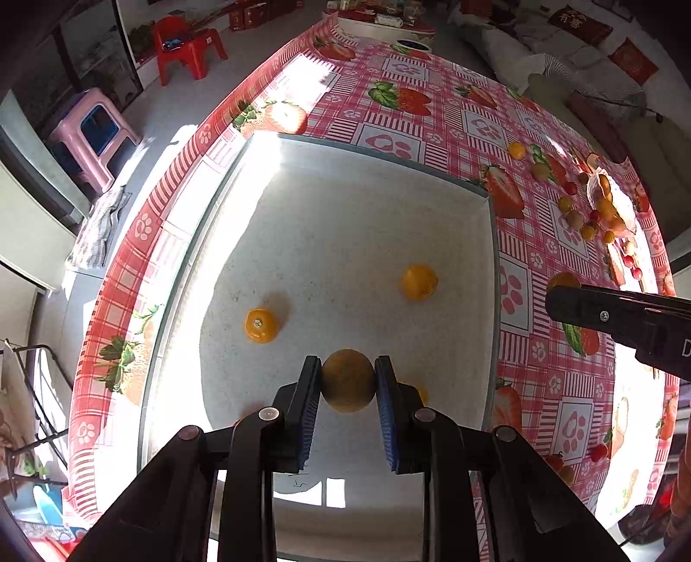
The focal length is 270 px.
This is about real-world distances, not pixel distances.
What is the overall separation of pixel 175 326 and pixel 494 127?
0.439 meters

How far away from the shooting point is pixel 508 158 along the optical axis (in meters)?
0.269

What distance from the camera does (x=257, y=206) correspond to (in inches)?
7.68

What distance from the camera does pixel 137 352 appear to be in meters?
0.142

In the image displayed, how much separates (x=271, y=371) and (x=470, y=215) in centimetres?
20.6

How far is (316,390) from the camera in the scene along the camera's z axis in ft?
0.338

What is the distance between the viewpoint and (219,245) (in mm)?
178

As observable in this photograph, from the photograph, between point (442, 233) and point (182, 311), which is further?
point (442, 233)

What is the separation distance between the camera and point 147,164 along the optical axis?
2.781ft

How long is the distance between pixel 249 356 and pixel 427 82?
1.442 feet

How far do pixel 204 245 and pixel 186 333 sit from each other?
62mm

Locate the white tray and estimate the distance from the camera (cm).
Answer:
(277,143), 18.8 cm

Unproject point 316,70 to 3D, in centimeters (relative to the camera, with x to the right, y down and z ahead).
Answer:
(-4.5, -31.5, 27.3)

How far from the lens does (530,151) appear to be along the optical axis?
11.39 inches

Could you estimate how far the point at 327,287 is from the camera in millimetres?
182

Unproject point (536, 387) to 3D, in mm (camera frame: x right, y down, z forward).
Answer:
(165, 82, 182)

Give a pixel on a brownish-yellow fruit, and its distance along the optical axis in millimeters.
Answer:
[348, 381], 107 millimeters

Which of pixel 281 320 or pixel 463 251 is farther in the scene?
pixel 463 251
